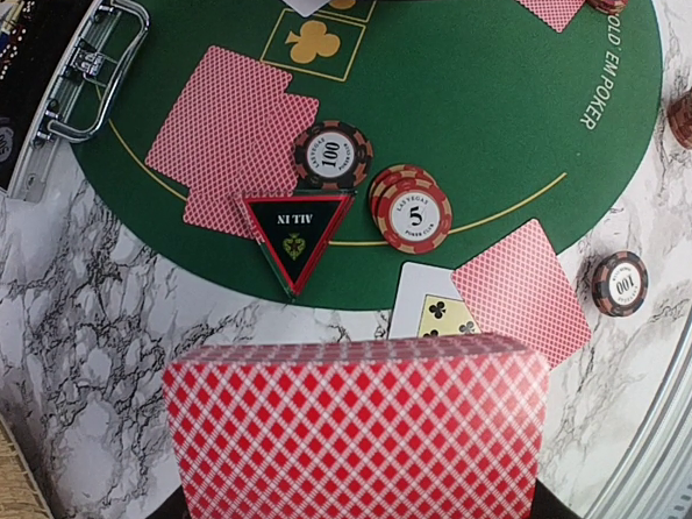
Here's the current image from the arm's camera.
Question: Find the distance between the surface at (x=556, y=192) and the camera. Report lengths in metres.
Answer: Roughly 0.211 m from the viewpoint.

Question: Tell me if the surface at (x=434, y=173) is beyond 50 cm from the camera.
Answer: No

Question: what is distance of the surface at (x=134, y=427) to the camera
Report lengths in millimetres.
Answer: 224 mm or so.

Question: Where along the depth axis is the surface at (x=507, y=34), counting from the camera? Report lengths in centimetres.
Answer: The surface at (x=507, y=34) sits about 21.2 cm away.

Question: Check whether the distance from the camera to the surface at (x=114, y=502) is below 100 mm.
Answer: No

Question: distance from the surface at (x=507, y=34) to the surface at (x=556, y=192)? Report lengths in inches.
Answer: Just about 4.3 in.

